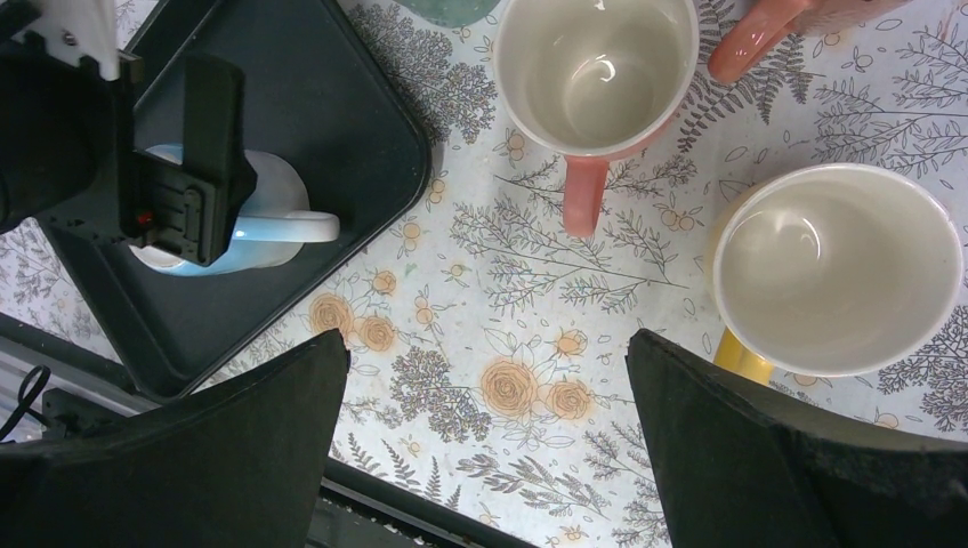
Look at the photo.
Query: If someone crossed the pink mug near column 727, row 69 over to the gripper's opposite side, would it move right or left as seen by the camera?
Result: Left.
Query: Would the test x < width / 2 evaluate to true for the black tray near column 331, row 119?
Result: Yes.
